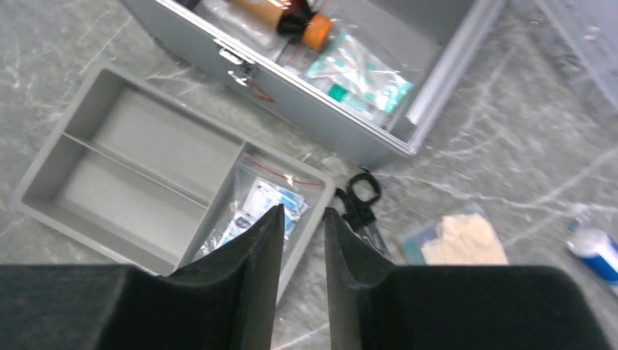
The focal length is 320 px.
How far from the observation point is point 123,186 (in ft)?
0.97

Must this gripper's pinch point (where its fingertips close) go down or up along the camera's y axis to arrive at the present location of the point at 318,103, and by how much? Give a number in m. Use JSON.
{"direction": "up", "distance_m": 0.063}

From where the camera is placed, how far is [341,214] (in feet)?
1.00

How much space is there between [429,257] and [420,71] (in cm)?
18.3

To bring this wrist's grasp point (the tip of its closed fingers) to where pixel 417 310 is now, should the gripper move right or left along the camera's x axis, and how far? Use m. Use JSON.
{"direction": "right", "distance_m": 0.016}

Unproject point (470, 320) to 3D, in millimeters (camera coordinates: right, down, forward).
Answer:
(15, 14, 30)

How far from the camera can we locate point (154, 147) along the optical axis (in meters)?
0.30

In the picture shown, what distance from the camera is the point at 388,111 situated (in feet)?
1.01

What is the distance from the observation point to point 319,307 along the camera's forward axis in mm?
295

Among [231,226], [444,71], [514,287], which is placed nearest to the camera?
[514,287]

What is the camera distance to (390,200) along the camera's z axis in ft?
1.01

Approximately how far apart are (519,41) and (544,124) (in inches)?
3.59

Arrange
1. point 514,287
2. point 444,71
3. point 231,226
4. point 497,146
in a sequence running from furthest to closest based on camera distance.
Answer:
point 497,146 > point 231,226 > point 444,71 > point 514,287

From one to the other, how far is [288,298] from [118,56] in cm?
28.8

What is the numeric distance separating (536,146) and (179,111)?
359 millimetres

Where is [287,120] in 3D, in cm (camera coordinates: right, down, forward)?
(-2.6, -5.0, 30.0)

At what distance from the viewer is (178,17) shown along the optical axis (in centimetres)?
20.0

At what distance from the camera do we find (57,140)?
26.5cm

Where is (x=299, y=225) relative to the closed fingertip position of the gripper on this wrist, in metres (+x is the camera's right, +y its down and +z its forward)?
(-0.008, 0.028, 0.136)

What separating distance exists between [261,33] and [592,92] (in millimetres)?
328

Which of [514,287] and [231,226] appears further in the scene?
[231,226]

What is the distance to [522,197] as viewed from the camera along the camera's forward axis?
315 millimetres

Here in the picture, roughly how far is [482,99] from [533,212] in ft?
0.41

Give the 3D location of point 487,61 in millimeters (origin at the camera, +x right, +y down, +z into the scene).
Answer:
(181, -117, 328)

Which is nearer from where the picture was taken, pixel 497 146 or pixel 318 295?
pixel 318 295

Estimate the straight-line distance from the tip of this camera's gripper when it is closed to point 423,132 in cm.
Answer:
9.7

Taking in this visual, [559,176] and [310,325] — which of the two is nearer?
[310,325]
